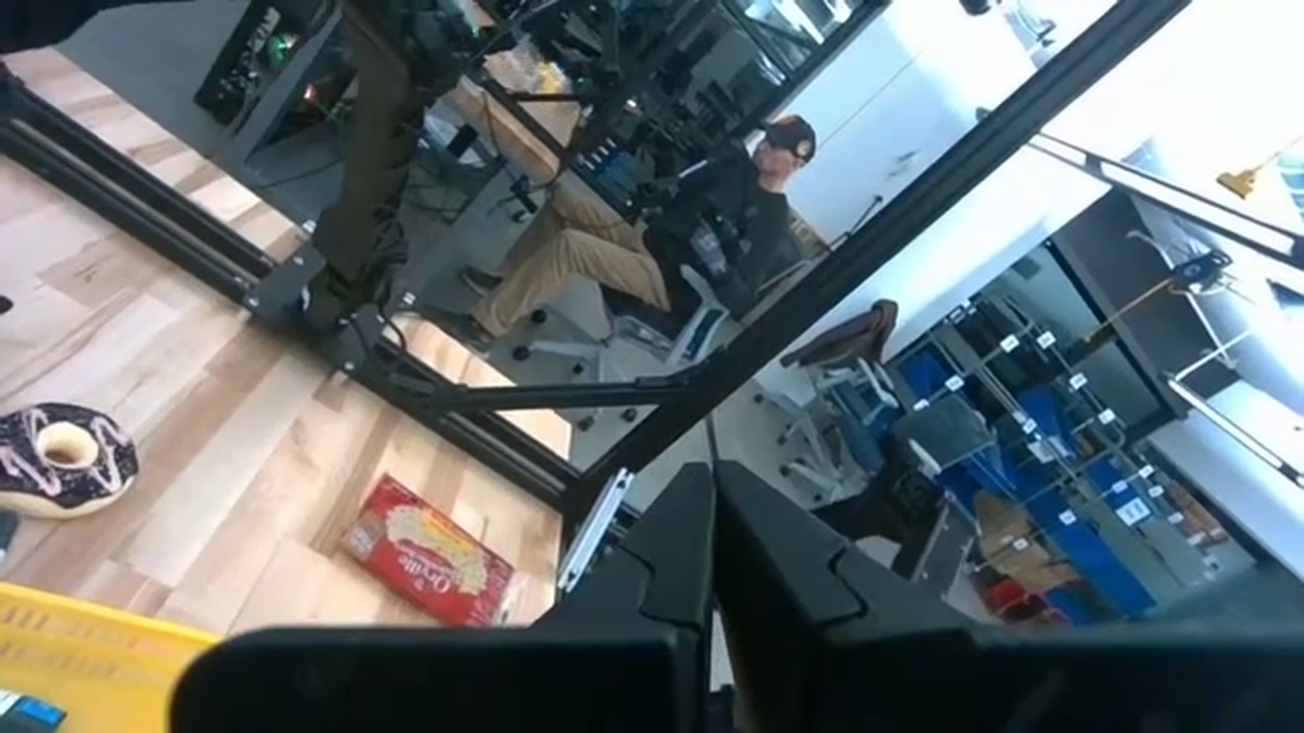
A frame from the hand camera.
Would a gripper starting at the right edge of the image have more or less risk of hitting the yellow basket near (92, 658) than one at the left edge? less
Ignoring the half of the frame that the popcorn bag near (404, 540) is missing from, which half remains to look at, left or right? left
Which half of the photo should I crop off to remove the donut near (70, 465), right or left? left
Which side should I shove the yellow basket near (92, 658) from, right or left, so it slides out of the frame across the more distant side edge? left
